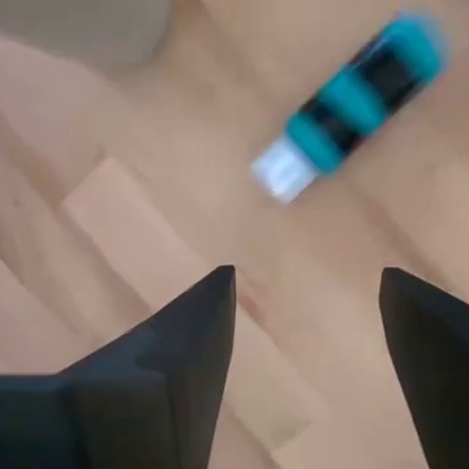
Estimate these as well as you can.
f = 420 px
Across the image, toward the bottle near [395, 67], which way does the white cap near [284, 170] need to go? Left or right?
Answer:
right
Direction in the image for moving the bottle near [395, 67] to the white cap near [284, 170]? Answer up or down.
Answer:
down
